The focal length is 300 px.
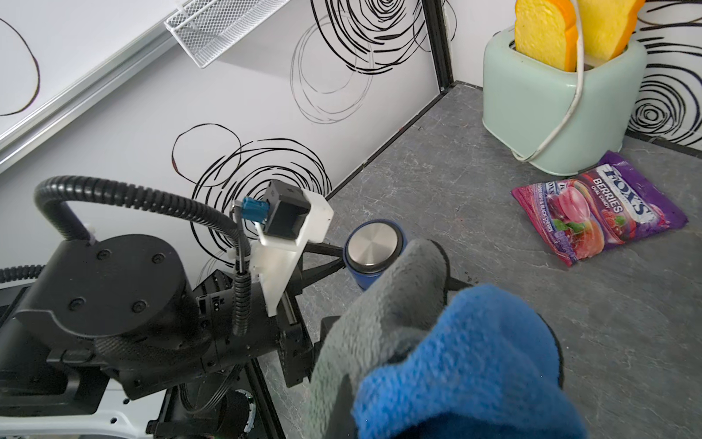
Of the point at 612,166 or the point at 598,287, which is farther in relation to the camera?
the point at 612,166

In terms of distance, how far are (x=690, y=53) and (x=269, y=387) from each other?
764 millimetres

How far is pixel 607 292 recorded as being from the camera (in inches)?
14.54

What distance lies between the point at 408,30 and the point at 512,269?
540mm

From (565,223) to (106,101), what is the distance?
0.69 metres

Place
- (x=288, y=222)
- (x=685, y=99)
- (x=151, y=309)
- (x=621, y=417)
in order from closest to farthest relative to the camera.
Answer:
(x=151, y=309), (x=288, y=222), (x=621, y=417), (x=685, y=99)

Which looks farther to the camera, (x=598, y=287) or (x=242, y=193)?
(x=242, y=193)

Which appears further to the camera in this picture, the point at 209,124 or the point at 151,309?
the point at 209,124

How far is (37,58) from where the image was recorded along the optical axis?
40.5cm

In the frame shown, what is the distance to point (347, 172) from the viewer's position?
77.0 cm

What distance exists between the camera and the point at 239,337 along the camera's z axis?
224 millimetres

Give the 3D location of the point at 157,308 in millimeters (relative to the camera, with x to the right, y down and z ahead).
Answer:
(-105, 45, 168)

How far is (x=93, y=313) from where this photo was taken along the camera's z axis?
159 millimetres

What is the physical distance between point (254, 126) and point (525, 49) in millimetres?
487

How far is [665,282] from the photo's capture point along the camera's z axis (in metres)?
0.35

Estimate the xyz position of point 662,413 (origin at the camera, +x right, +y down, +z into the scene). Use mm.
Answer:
(325, 188, 296)

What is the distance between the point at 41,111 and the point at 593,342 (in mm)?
764

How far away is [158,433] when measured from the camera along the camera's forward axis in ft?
1.12

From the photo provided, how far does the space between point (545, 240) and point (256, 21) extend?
0.51m

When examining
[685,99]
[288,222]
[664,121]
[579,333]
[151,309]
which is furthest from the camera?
[664,121]

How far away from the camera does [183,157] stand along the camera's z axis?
555 mm

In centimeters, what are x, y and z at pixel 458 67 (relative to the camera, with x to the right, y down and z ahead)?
(27.2, -35.7, 72.9)

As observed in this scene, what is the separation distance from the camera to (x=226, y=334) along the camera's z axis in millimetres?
222
